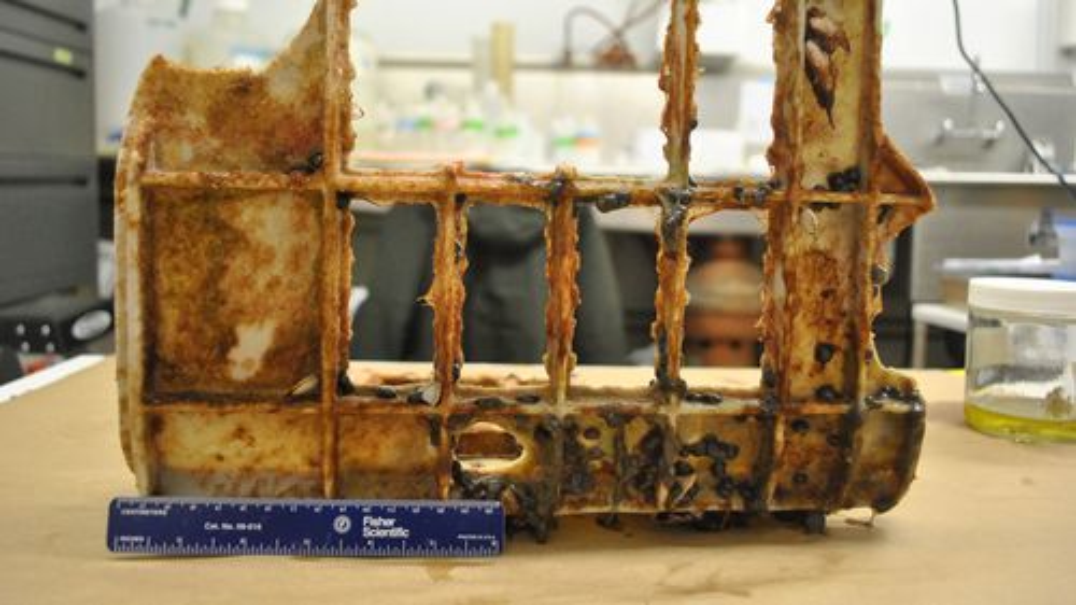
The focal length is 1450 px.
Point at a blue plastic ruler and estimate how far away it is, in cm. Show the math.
Position in the image: (302, 528)
Opposite edges: (108, 524), (500, 528)
Span in the image = sqrt((500 - 108)^2 + (528 - 524)^2) = 392 px
Physical span ≈ 15.8 cm
Depth = focal length * physical span / span in the image = 1450 * 15.8 / 392 = 58.4 cm
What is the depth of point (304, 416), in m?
0.602
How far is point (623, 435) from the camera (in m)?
0.612
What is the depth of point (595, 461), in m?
0.612
